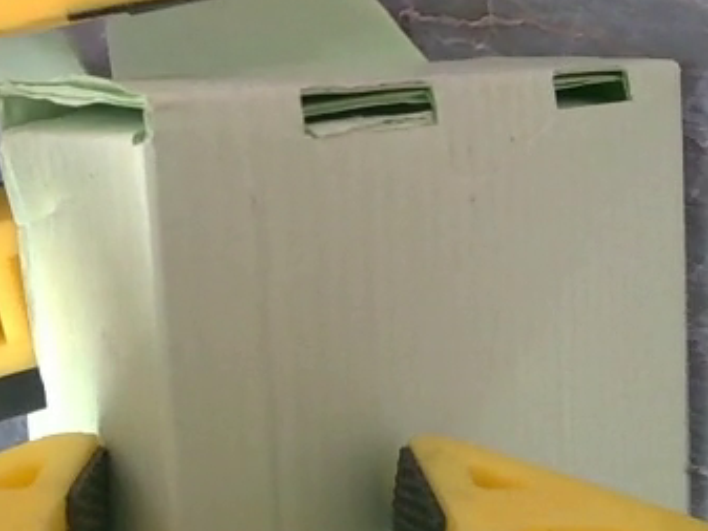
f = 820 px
- Tell me which of the spot at pixel (589, 246) and the spot at pixel (303, 252) sits nearer to the lens. Reply in plain English.
- For the spot at pixel (589, 246) versus the spot at pixel (303, 252), closer to the camera is the spot at pixel (303, 252).
- For the log: distance between the spot at pixel (122, 288) and the spot at pixel (408, 164)? No need to be exact. Reply in plain English.
- Taking depth into account, the spot at pixel (122, 288) and the spot at pixel (408, 164) are 36 mm apart.
- Which is nearer to the camera, would you say: the spot at pixel (639, 131) or the spot at pixel (297, 450)? Reply in plain English.
- Between the spot at pixel (297, 450) and the spot at pixel (639, 131), the nearer to the camera turns out to be the spot at pixel (297, 450).
- Hey, which is nearer the camera, the spot at pixel (408, 164) or the spot at pixel (171, 112)? Reply in plain English.
- Between the spot at pixel (408, 164) and the spot at pixel (171, 112), the lens is nearest to the spot at pixel (171, 112).
- Give an estimate of the distance between the spot at pixel (639, 131) and the spot at pixel (171, 112). No need to be exact. Reply in plain English.
- As the crow flies, the spot at pixel (639, 131) to the spot at pixel (171, 112) is 82 mm.
- What's the range from the camera to the spot at pixel (122, 288)? No need to be exact. Reply in plain English.
- The camera sees the spot at pixel (122, 288) at a depth of 81 mm.
